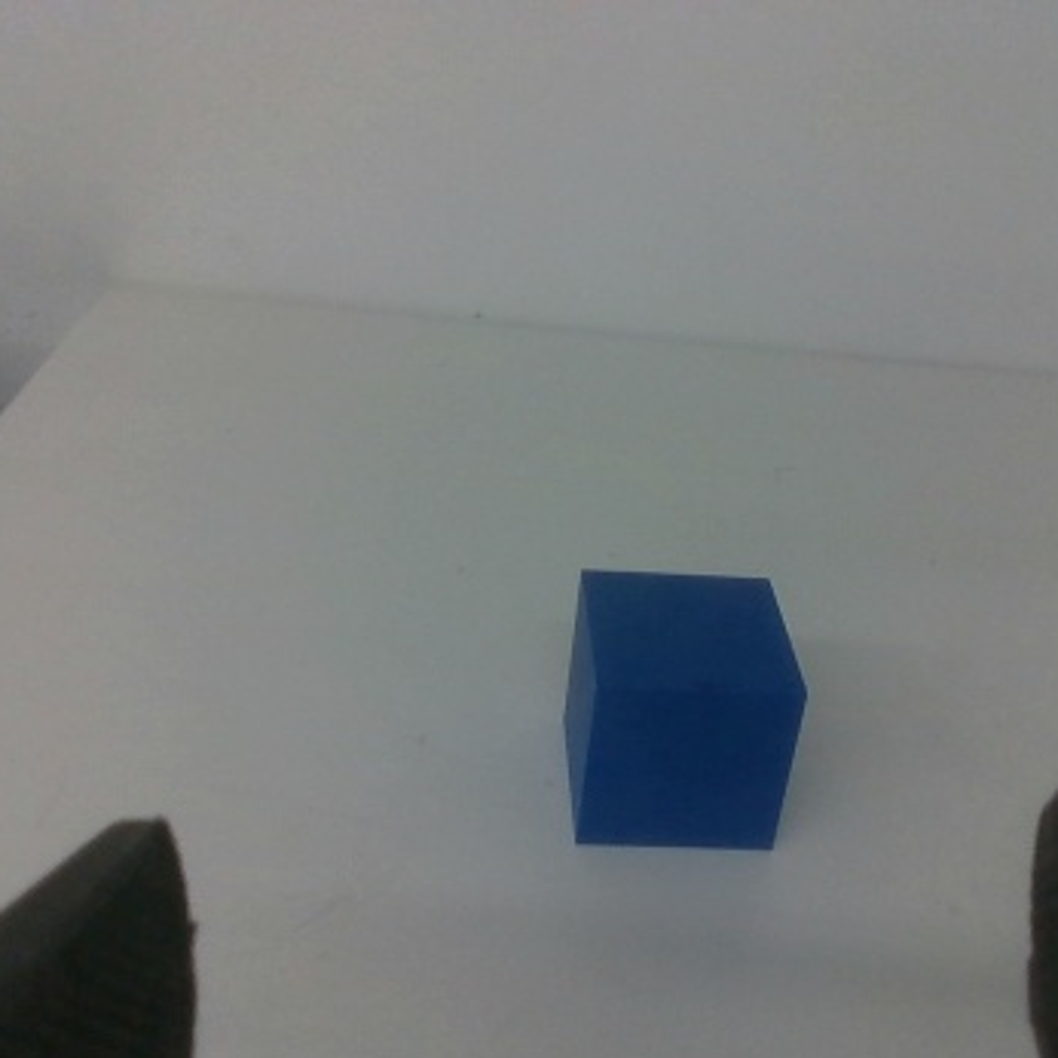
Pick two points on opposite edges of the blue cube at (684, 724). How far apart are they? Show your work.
Actual size: about 6.7 cm
Edges: (679, 846), (692, 577)
Size in the image = sqrt((692 - 679)^2 + (846 - 577)^2) = 269 px
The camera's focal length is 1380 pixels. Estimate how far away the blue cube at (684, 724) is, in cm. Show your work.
Depth = focal length * actual size / size in the image = 1380 * 6.7 / 269 = 34.4 cm
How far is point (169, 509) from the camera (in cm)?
47.0
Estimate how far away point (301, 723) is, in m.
0.379
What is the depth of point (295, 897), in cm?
32.3
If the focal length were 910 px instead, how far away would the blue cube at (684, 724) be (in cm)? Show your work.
Depth = focal length * actual size / size in the image = 910 * 6.7 / 269 = 22.7 cm
